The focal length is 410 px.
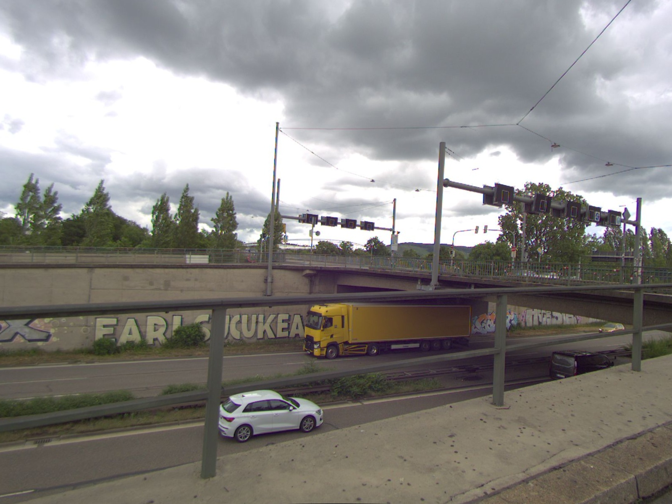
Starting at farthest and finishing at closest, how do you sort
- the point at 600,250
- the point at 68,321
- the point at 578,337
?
1. the point at 600,250
2. the point at 578,337
3. the point at 68,321

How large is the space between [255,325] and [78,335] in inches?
498

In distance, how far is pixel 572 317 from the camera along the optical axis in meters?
61.7

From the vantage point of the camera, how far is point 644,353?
37105 millimetres

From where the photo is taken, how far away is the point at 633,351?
37.7m

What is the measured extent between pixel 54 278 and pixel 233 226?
63.5 feet

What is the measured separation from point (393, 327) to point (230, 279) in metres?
14.0

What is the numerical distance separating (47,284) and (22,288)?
4.35ft

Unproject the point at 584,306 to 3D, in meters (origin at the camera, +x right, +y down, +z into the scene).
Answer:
(11.49, 2.43, 18.95)

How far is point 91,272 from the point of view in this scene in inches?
1146

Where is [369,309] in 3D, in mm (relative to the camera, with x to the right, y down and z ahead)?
(2714, 4465, 33238)

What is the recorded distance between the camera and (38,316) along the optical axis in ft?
90.5

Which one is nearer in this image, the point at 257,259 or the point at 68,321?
the point at 68,321

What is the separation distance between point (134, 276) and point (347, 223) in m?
33.8

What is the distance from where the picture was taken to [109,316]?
97.2ft

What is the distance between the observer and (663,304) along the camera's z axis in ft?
52.7

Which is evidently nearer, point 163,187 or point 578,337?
point 163,187

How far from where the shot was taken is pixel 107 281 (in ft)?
97.2

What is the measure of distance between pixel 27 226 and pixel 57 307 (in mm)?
12459

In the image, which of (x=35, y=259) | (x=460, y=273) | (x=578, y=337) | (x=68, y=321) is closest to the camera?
(x=460, y=273)

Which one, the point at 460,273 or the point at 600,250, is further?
the point at 600,250

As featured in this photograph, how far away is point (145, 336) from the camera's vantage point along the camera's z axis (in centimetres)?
3046

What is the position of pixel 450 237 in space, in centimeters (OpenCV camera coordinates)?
(1684, -209, 6073)
